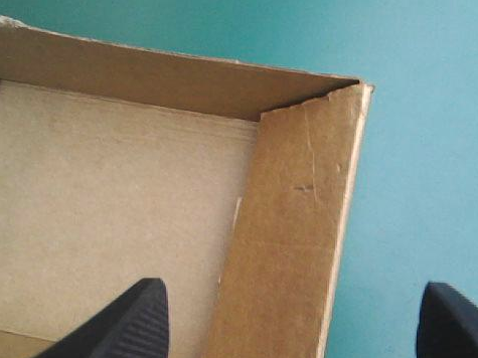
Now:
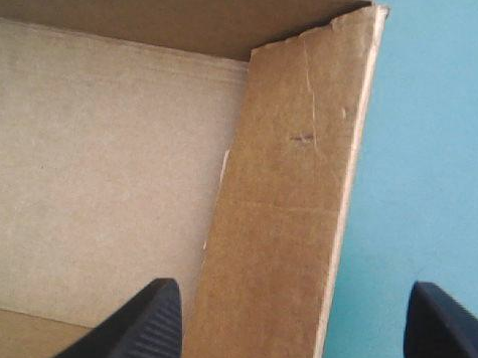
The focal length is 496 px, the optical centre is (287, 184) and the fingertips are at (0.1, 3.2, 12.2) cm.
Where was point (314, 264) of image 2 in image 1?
[314, 293]
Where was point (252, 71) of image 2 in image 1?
[261, 132]
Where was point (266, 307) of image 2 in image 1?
[273, 330]
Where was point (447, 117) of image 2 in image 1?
[430, 168]
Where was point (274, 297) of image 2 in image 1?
[280, 321]
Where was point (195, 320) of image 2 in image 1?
[212, 344]
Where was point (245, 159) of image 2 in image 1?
[255, 205]
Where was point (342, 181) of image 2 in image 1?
[337, 224]
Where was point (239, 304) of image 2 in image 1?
[250, 328]
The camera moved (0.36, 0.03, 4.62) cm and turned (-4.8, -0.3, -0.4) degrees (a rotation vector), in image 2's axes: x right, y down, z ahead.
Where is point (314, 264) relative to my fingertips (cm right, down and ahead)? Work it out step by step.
Match in image 1: (314, 293)
Lens distortion: small
With the camera's turn undone = (314, 293) rotated by (4.8, 0.3, 0.4) degrees = (316, 250)
Disparity in y = 250 - 264 = -14 px
Pixels from centre = 250 - 184 = 66 px
Depth = (focal length * move down - pixels from centre * move ahead) / disparity = (496 * 0.03 - 66 * 4.62) / (-14) = (14.88 - 304.92) / (-14) = -290.04 / (-14) = 20.7 cm
Right of the camera = (x - centre x) * depth / focal length = (314 - 287) * 20.7 / 496 = 1.1 cm
Down from the camera = (y - centre y) * depth / focal length = (264 - 184) * 20.7 / 496 = 3.3 cm
Offset = (right, down, depth) - fingertips = (1.1, 3.3, 20.7) - (0.1, 3.2, 12.2) = (1.0, 0.1, 8.5) cm
Between the fingers? no
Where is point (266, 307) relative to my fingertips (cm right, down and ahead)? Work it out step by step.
Match in image 1: (273, 330)
Lens distortion: small
With the camera's turn undone = (273, 330) rotated by (4.8, 0.3, 0.4) degrees = (275, 286)
Disparity in y = 286 - 307 = -21 px
Pixels from centre = 286 - 184 = 102 px
Depth = (focal length * move down - pixels from centre * move ahead) / disparity = (496 * 0.03 - 102 * 4.62) / (-21) = (14.88 - 471.24) / (-21) = -456.36 / (-21) = 21.7 cm
Right of the camera = (x - centre x) * depth / focal length = (266 - 287) * 21.7 / 496 = -0.9 cm
Down from the camera = (y - centre y) * depth / focal length = (307 - 184) * 21.7 / 496 = 5.4 cm
Offset = (right, down, depth) - fingertips = (-0.9, 5.4, 21.7) - (0.1, 3.2, 12.2) = (-1.0, 2.2, 9.5) cm
Between the fingers? no
